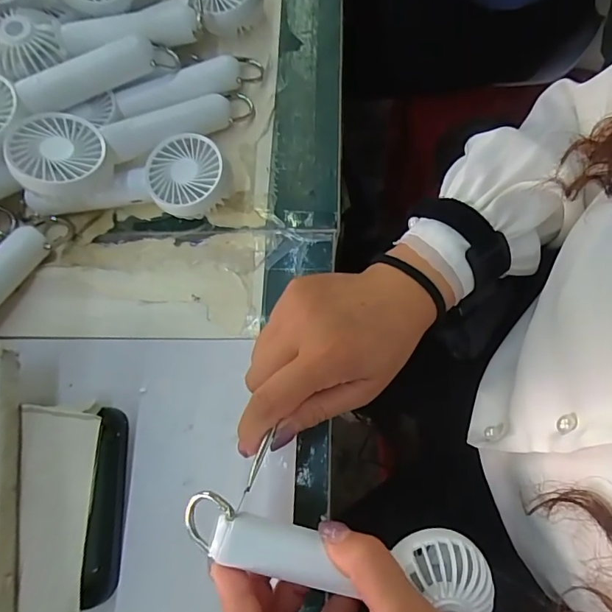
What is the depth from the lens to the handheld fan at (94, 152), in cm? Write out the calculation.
Opposite edges: (3, 145), (240, 116)
Actual span across the view ≈ 16.9 cm
Span in pixels = √((240 − 3)² + (145 − 116)²) = 239 px
Focal length ≈ 460 px
Distance from the camera = focal length × actual span / span in pixels = 460 × 16.9 / 239 = 32.5 cm
